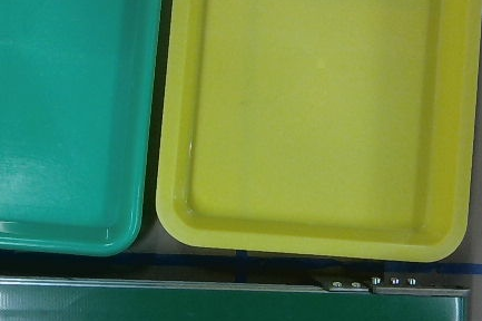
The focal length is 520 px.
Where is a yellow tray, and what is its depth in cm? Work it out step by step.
Location: (322, 85)
Edges: (168, 64), (476, 86)
Span in pixels = √((476 − 168)² + (86 − 64)²) = 309 px
Actual span ≈ 26.2 cm
Depth = focal length × actual span ÷ span in pixels = 520 × 26.2 ÷ 309 = 44.1 cm
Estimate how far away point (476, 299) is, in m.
0.470
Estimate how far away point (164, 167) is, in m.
0.416
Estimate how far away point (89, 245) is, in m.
0.413
